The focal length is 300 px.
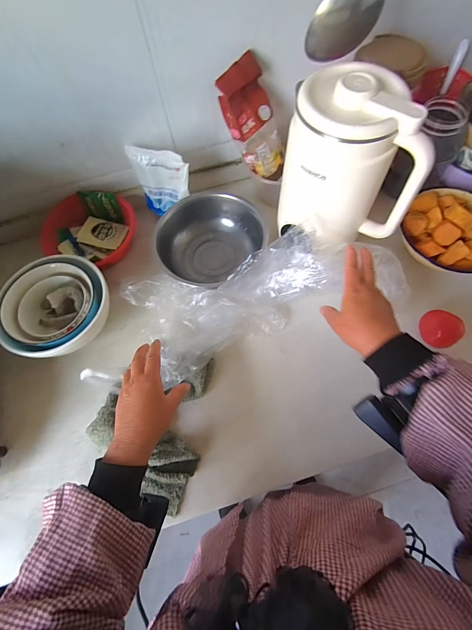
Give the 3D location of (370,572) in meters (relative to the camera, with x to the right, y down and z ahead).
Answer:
(0.107, 0.205, 0.243)

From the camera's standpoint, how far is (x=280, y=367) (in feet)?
1.640

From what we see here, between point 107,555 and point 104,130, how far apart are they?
60.2 cm

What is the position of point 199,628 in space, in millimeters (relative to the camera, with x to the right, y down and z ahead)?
(-22, 188, 182)

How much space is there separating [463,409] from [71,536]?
1.184 ft

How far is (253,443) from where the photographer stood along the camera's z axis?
1.531 ft

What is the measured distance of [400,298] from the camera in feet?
1.660

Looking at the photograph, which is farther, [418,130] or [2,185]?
[2,185]

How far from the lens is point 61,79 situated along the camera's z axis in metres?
0.444

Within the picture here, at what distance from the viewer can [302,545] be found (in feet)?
0.935

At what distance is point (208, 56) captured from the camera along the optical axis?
48.3 cm

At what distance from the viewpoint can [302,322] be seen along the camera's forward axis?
516mm

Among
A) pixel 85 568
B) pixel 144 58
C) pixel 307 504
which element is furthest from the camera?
pixel 144 58

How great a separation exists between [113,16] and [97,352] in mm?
485

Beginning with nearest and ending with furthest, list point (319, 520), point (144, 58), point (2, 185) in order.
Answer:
point (319, 520), point (144, 58), point (2, 185)

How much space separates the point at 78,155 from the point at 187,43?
25.5 cm

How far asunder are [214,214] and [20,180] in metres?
0.346

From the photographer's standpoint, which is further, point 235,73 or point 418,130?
point 235,73

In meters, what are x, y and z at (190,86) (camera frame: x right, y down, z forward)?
(-0.075, -0.379, 0.506)

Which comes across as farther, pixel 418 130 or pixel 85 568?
pixel 418 130

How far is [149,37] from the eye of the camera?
42.8 cm

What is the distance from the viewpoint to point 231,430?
1.547ft

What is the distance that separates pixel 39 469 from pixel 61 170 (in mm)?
502
